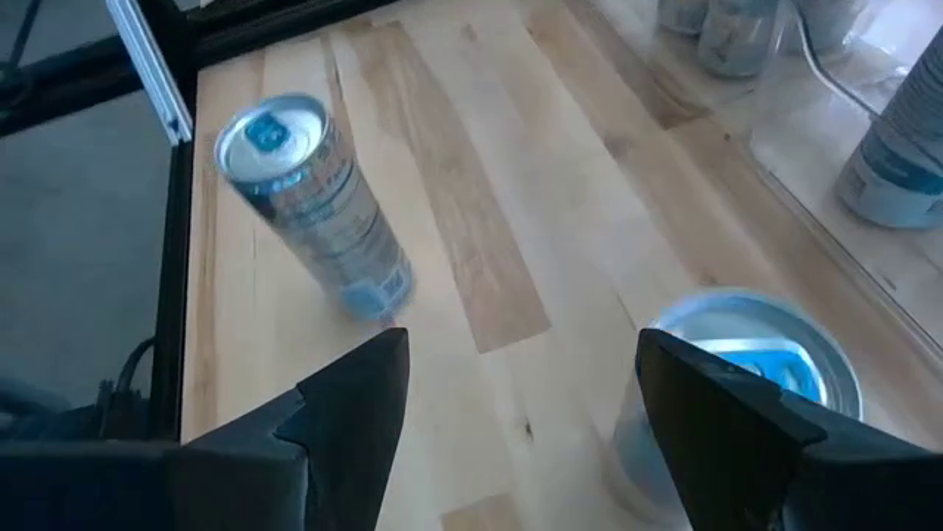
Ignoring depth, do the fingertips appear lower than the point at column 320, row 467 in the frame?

no

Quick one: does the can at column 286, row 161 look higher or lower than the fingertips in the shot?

higher

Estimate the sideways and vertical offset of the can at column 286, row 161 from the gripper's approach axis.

left 8.9 centimetres, then up 2.9 centimetres

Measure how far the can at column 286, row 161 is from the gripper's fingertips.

13.8 centimetres

